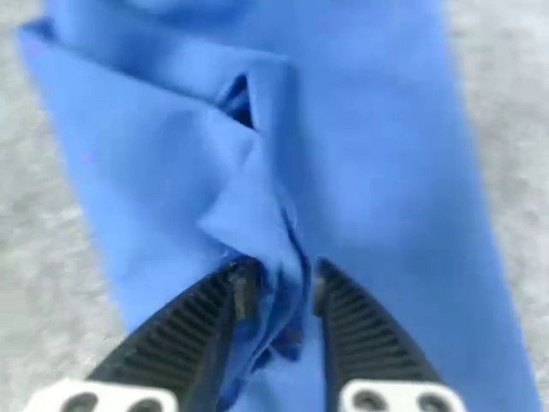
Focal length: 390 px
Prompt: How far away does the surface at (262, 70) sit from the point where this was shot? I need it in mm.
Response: 122 mm from the camera.

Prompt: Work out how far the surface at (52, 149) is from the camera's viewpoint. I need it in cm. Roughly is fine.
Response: 13 cm from the camera.

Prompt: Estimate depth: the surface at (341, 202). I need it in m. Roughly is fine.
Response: Somewhere near 0.14 m.

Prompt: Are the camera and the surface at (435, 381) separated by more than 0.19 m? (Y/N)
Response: N

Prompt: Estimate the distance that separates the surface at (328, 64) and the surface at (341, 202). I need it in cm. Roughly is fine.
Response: Just about 5 cm.

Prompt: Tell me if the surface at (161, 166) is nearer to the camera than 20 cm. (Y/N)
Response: Y

